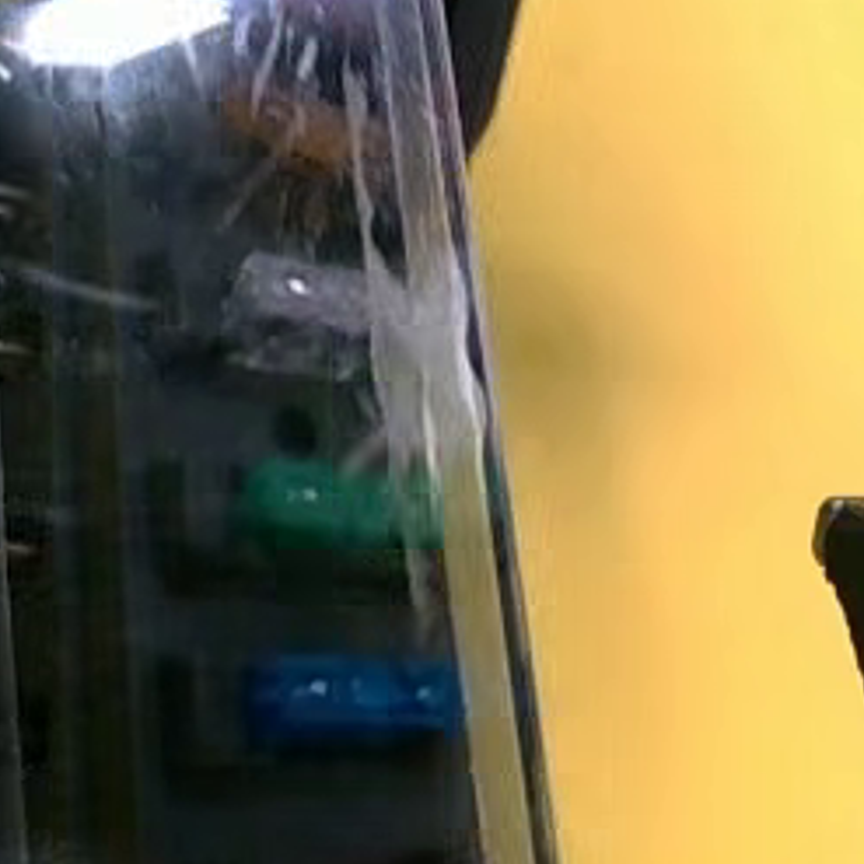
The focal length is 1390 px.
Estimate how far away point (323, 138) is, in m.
0.12
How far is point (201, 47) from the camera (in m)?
0.12
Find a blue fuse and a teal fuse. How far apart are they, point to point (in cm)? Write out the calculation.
Blue fuse: at (302, 697), depth ≈ 10.7 cm
Teal fuse: at (295, 505), depth ≈ 11.2 cm
Offset in the image plane ≈ 1.5 cm
Depth offset = 11.2 - 10.7 = 0.5 cm
Straight-line distance = sqrt(offset in the image plane^2 + depth offset^2) = sqrt(1.5^2 + 0.5^2) = 1.6 cm
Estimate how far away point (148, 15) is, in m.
0.12
